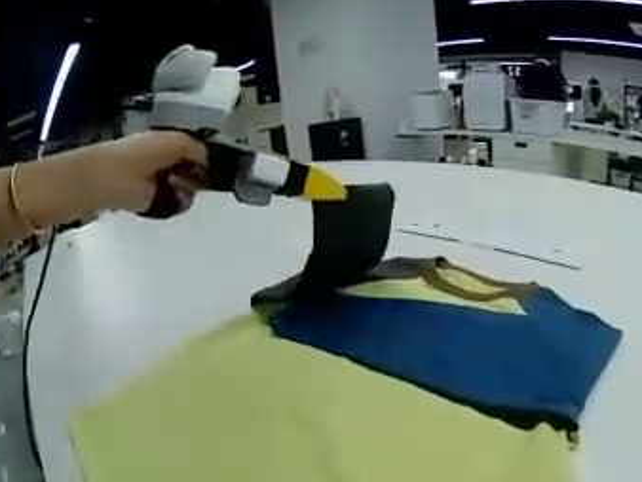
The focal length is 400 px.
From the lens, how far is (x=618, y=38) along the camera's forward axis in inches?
175.26

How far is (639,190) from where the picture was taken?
138.67 inches

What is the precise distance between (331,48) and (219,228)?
8.322 feet

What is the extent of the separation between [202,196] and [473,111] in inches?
69.78

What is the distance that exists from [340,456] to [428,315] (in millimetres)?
177

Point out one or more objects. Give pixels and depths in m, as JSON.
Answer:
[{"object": "shirt", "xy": [335, 429], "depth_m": 0.248}]

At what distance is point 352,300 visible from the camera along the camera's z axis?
1.369 ft

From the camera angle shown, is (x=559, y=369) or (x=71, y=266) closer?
(x=559, y=369)

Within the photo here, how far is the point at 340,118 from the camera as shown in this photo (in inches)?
113.48

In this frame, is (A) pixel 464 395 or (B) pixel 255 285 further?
(B) pixel 255 285

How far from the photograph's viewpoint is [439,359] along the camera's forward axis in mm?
296

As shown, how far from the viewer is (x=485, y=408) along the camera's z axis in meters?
0.238

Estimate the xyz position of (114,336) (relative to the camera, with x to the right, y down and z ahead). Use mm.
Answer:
(-271, 104, 462)

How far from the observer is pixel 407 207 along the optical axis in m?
0.760

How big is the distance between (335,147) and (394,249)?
239.8 cm

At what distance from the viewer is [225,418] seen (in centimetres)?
27.9

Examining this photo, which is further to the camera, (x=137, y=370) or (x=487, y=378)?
(x=137, y=370)

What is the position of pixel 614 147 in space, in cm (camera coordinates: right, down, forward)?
(165.3, -68.4, 188.1)
